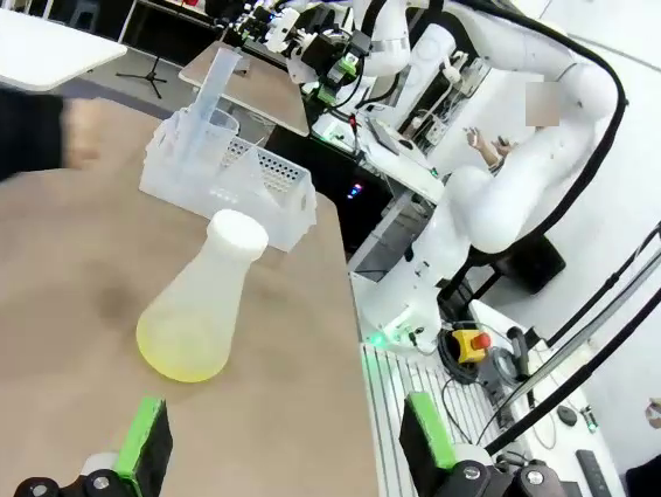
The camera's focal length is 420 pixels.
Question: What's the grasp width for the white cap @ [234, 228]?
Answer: 5.1 centimeters

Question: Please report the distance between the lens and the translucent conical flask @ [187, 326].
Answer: 38.0 centimeters

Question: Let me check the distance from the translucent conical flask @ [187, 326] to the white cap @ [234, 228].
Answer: 10.3 centimeters

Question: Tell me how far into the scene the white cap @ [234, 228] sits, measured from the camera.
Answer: 34.6 centimeters

